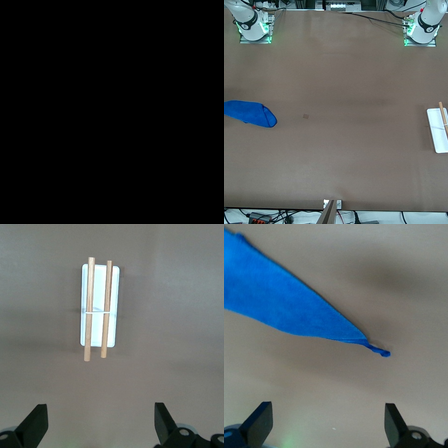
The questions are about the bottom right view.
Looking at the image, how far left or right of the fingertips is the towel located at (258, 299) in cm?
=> 12.2 centimetres left
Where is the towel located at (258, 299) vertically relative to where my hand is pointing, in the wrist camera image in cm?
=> 10.3 centimetres up
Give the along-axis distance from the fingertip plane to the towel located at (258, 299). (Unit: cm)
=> 15.3 centimetres
